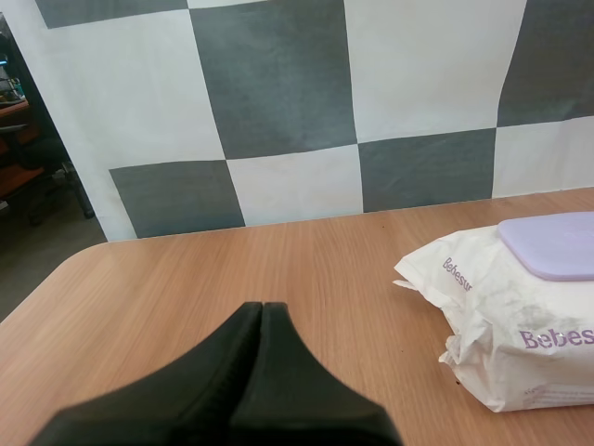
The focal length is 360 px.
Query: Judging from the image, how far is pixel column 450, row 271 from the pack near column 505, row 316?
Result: Looks like 0.056 m.
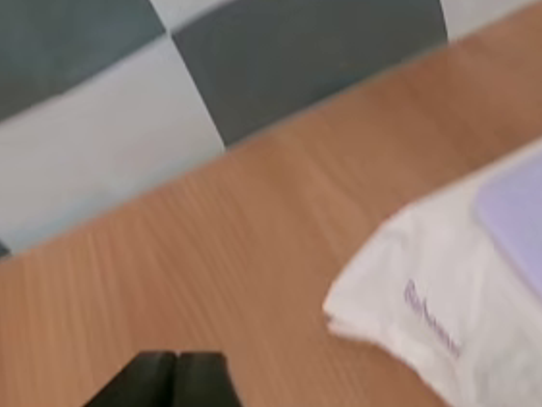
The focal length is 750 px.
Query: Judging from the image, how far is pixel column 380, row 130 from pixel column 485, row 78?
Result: Looks like 0.068 m.
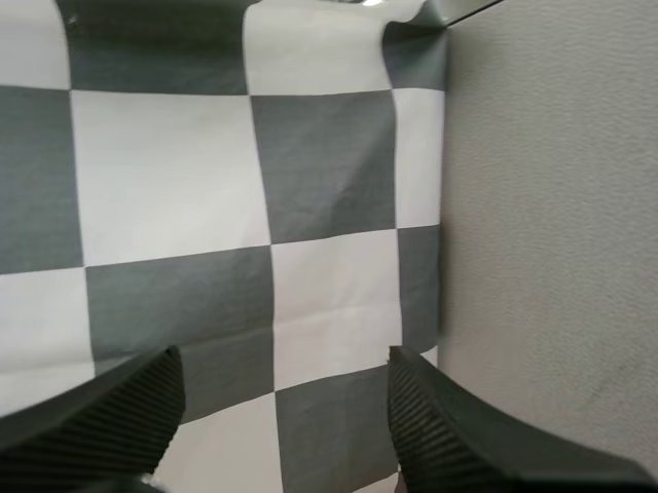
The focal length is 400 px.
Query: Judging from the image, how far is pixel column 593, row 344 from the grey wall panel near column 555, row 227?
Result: Looks like 0.114 m.
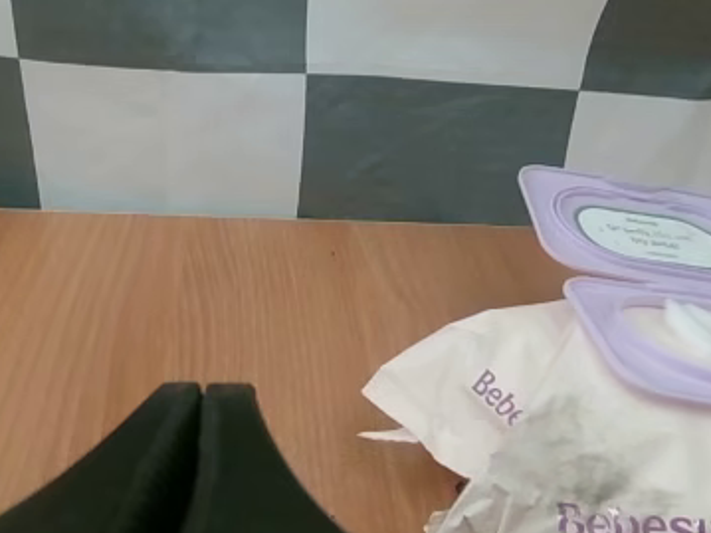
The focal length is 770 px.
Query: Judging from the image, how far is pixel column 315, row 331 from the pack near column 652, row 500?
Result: Looks like 0.177 m.
